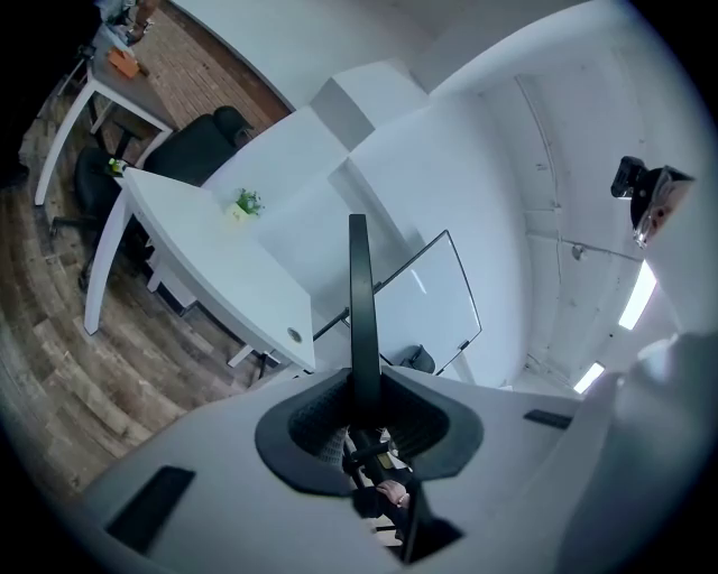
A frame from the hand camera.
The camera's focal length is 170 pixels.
1. If I drew a straight line from the spot at pixel (284, 183) to the spot at pixel (425, 429), how long would it be?
A) 105.0 cm B) 351.5 cm C) 192.1 cm
A) 105.0 cm
2. Estimate depth: the spot at pixel (233, 341).
A) 110.2 cm B) 55.3 cm C) 27.8 cm
A) 110.2 cm
3. depth check: the spot at pixel (479, 177) vs the spot at pixel (284, 183), which is farther
A) the spot at pixel (284, 183) B) the spot at pixel (479, 177)
B) the spot at pixel (479, 177)
4. Looking at this photo, would you say the spot at pixel (425, 429) is nearer to the camera than the spot at pixel (328, 176)?
A) Yes B) No
A) Yes
5. Say the depth of the spot at pixel (404, 234).
A) 109.4 cm B) 51.3 cm
A) 109.4 cm
